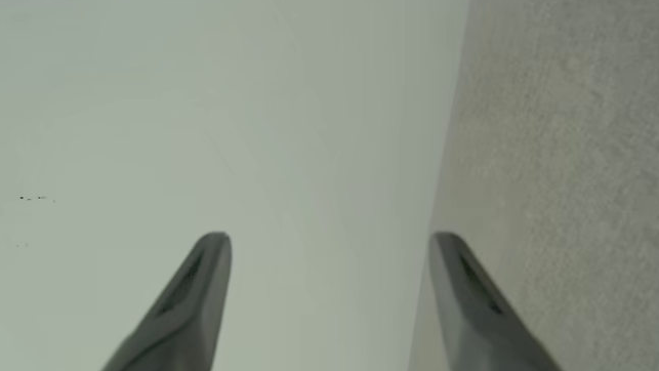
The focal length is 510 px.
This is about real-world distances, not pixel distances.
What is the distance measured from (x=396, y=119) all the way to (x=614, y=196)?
1.597 ft

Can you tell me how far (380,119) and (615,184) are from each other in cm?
48.6

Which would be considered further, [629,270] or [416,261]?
[416,261]

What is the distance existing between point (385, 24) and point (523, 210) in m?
0.417

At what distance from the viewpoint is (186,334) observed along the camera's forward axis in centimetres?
8.2

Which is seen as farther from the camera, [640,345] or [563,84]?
[563,84]

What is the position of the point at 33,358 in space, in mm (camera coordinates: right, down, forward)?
(-484, 281, 782)

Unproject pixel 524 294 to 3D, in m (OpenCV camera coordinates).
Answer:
(0.089, 0.050, 0.227)

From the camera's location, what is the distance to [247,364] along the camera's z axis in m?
0.829

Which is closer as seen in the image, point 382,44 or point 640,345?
point 640,345

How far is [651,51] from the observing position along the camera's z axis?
0.157m

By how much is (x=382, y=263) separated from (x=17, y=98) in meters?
0.532

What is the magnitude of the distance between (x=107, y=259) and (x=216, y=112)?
11.10 inches

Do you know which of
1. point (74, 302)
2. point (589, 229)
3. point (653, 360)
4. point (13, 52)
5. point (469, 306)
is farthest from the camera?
point (74, 302)

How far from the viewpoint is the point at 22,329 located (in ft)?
2.470

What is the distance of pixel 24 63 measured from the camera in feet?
1.900

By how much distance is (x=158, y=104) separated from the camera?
0.613m

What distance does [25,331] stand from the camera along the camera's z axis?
755 mm

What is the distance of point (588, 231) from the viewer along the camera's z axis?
7.21 inches

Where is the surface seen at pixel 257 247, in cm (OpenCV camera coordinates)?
(-10.5, 9.0, 72.2)

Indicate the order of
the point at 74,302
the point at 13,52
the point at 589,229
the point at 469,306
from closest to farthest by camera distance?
1. the point at 469,306
2. the point at 589,229
3. the point at 13,52
4. the point at 74,302

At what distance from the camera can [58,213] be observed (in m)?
0.670

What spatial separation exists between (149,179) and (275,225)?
18.1 cm
